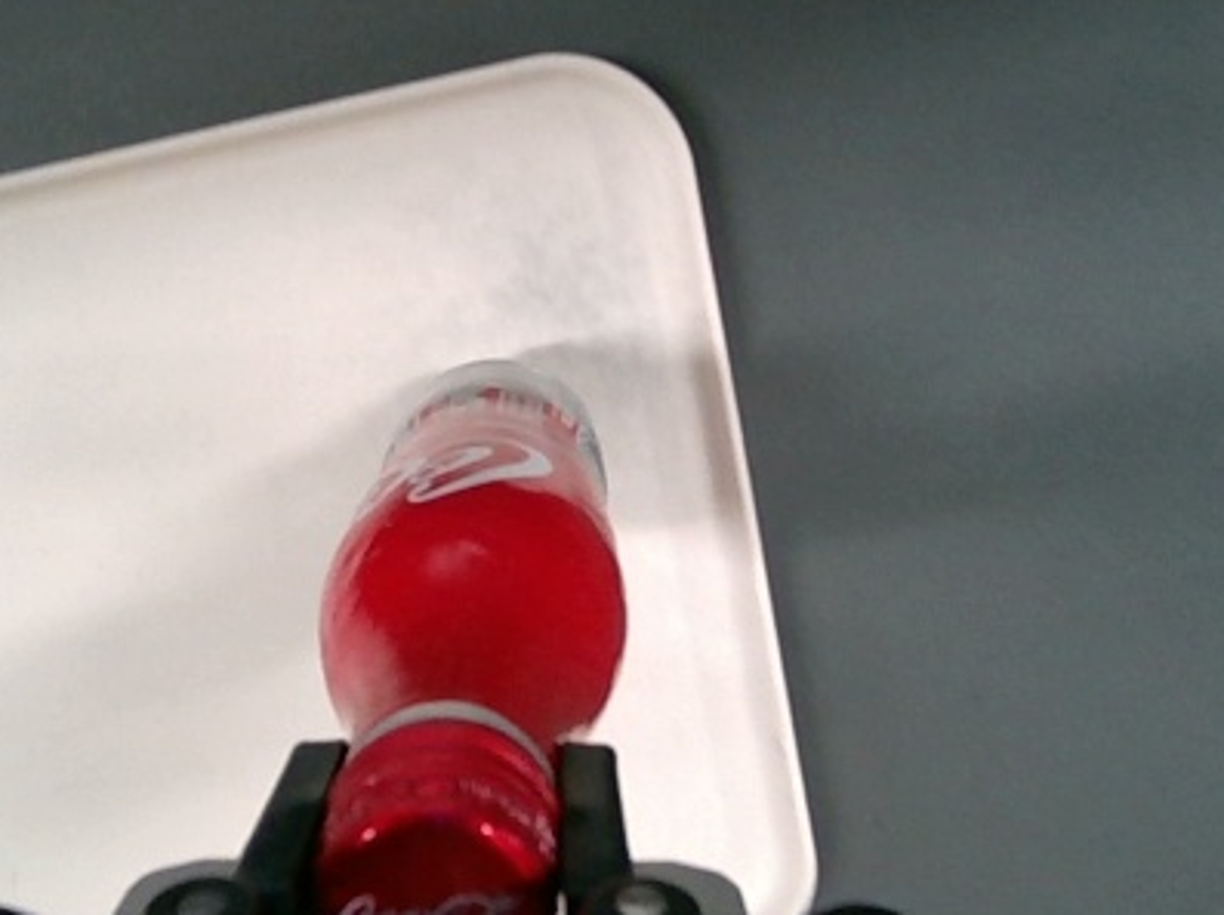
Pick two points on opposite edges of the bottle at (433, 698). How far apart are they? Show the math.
Physical size ≈ 4.1 cm
Edge pixels: (332, 696), (606, 702)
Apparent size = sqrt((606 - 332)^2 + (702 - 696)^2) = 274 px
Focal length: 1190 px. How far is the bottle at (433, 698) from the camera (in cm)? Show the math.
Distance from the camera = focal length * physical size / apparent size = 1190 * 4.1 / 274 = 17.8 cm
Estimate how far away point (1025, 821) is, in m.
0.345
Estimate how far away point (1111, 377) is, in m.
0.316
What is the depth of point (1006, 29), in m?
0.298
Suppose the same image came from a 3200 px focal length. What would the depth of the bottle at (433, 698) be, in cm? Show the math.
Distance from the camera = focal length * physical size / apparent size = 3200 * 4.1 / 274 = 47.9 cm
